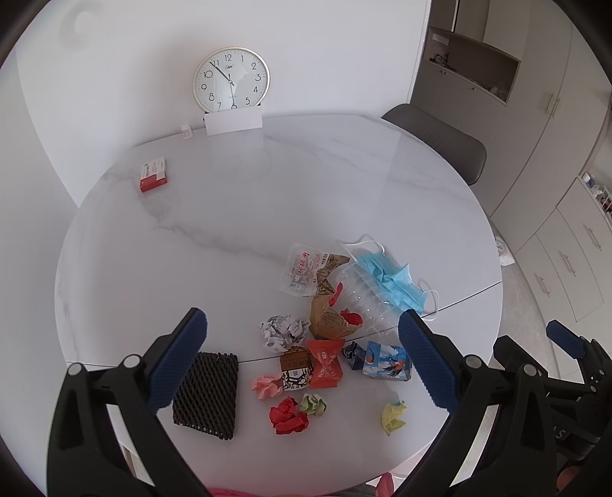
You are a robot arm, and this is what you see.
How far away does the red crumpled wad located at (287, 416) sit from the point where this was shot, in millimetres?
235 millimetres.
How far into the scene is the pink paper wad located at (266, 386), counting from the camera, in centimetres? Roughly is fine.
28 centimetres.
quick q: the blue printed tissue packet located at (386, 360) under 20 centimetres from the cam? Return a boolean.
False
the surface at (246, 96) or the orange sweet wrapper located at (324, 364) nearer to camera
That's the orange sweet wrapper located at (324, 364).
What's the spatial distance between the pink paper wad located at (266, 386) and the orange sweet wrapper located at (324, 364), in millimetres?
Roughly 85 millimetres in a straight line.
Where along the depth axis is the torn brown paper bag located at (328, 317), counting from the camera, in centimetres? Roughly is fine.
28 centimetres, roughly.
